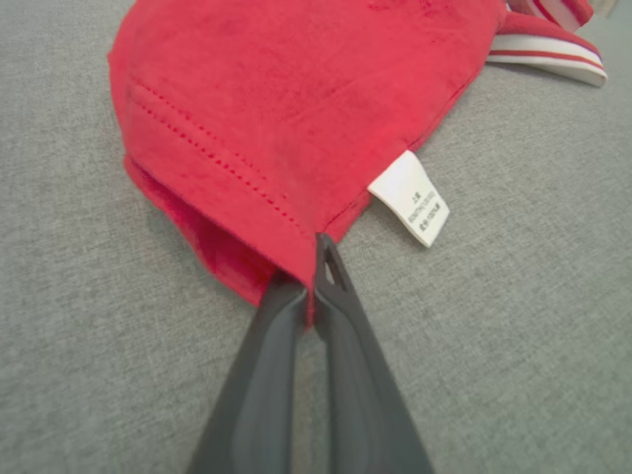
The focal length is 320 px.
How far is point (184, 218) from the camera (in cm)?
9.1
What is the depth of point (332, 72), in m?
0.12
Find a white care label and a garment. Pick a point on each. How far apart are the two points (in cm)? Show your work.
White care label: at (403, 189), depth ≈ 12.0 cm
Garment: at (278, 94), depth ≈ 10.6 cm
Gap across the image ≈ 5.5 cm
Depth gap = 12.0 - 10.6 = 1.4 cm
Distance = √(gap across the image² + depth gap²) = √(5.5² + 1.4²) = 5.7 cm
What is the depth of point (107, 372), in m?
0.08
